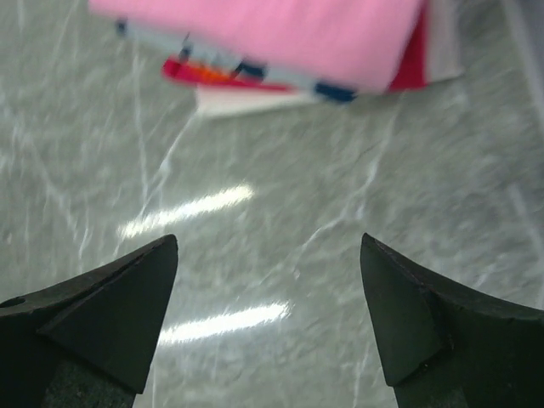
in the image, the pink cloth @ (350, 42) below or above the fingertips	Above
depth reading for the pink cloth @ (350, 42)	0.204 metres
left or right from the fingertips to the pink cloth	Right
